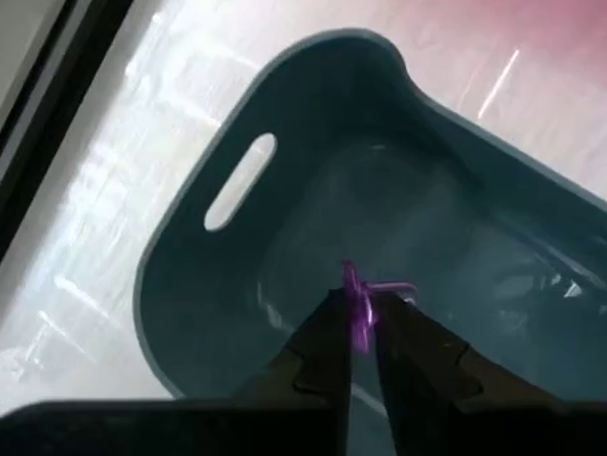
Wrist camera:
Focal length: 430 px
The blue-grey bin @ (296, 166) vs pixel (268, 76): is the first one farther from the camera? yes
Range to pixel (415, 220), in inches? 6.0 in, roughly.
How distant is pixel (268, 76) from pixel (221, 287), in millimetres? They're about 68 mm apart.
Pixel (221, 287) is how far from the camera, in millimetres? 141 mm or so.
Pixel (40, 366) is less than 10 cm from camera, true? no
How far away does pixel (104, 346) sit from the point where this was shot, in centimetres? Roughly 19.0 cm.
